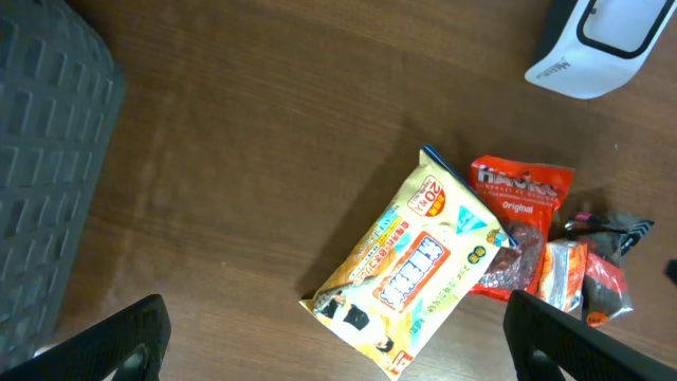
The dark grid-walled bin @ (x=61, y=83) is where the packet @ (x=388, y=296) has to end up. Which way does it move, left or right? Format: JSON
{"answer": "left"}
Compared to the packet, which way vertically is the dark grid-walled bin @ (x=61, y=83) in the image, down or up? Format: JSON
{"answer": "up"}
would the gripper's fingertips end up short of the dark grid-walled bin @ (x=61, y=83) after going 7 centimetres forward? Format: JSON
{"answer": true}
